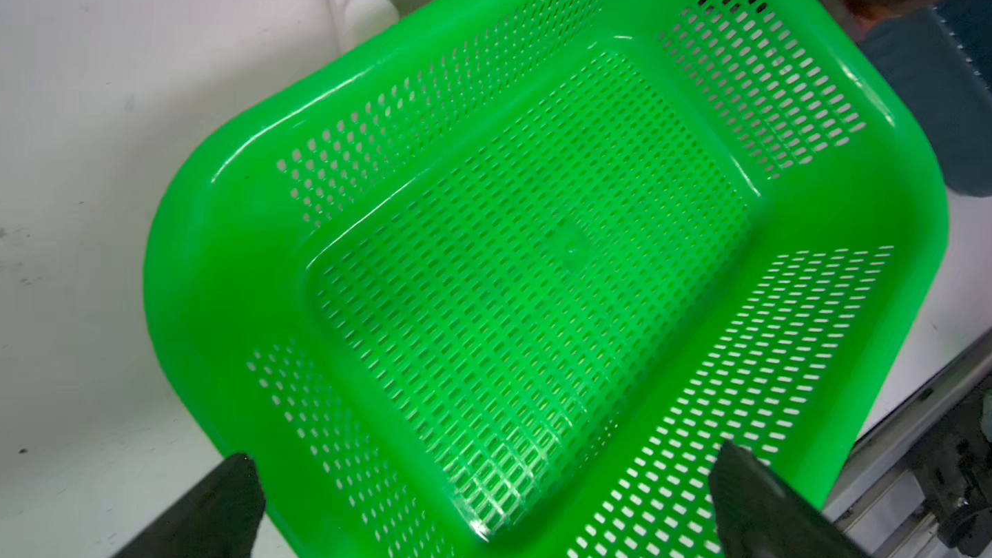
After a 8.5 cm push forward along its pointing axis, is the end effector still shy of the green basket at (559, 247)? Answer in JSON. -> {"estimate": true}
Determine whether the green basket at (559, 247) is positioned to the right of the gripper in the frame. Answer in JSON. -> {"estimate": true}
